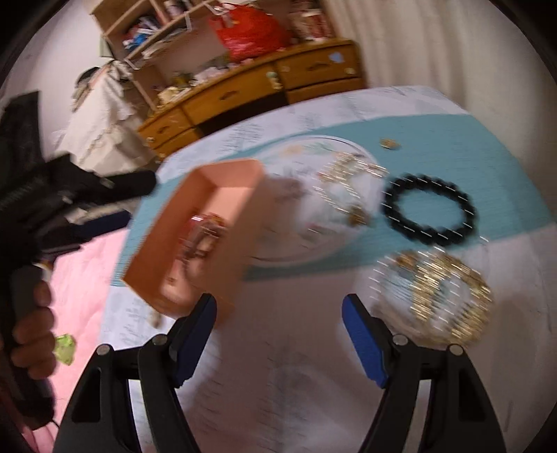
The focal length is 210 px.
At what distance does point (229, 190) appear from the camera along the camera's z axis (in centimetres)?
27.4

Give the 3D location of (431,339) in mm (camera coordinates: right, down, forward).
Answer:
(106, 70, 109)

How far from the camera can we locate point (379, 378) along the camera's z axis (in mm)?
61

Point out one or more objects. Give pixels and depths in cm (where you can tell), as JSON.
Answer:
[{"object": "tray", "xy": [223, 174], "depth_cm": 25.9}, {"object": "pearl necklace", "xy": [352, 174]}, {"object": "black bead bracelet", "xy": [430, 213]}]

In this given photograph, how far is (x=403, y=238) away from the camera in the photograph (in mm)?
157

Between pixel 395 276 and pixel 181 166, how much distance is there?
1.407 ft

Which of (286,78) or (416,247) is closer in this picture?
(416,247)

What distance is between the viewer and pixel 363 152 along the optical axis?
0.749 feet

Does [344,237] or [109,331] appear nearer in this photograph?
[344,237]

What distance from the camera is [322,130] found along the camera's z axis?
0.931 ft

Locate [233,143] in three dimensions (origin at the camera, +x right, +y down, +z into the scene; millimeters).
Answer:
(-85, -179, 360)

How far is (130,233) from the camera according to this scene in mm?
337

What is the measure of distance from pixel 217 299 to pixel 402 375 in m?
0.140

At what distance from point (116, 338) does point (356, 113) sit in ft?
1.647

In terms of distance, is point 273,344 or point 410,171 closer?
point 273,344

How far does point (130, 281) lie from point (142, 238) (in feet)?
0.453

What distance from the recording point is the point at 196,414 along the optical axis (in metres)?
0.132

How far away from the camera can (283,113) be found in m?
0.364
